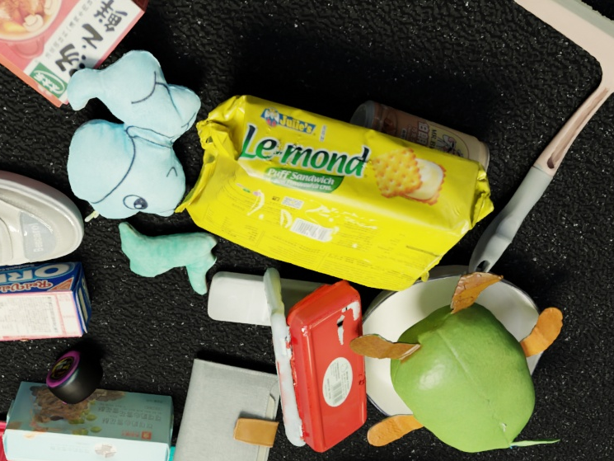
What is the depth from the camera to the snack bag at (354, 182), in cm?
63.7
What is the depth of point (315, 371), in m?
0.710
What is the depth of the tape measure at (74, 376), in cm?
80.0
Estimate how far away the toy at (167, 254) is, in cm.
73.1
